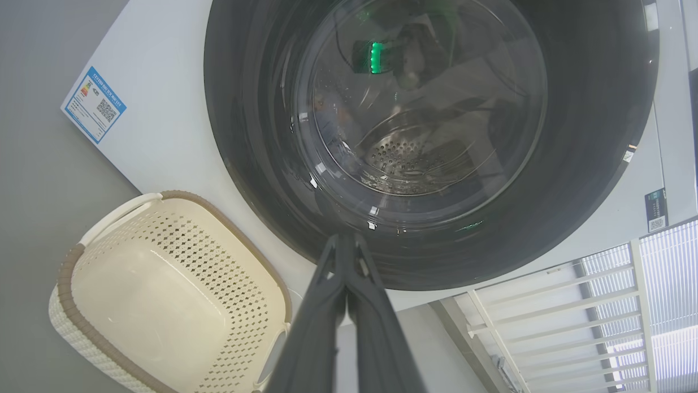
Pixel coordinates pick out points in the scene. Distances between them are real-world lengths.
(1) Estimate the distance that separates the spot at pixel (107, 120) and the spot at pixel (103, 276).
Solution: 9.2 inches
(2) What's the distance from my viewpoint to the spot at pixel (271, 73)?
Solution: 12.8 inches
(3) What's the camera depth reading for the spot at pixel (107, 120)?
Solution: 16.4 inches
(4) If I'm looking through this camera, how far away is the spot at pixel (99, 366)?
Solution: 10.9 inches
(5) If you measured straight from the spot at pixel (64, 202) to the spot at pixel (195, 141) with a ruler, what would you get?
Solution: 8.5 inches
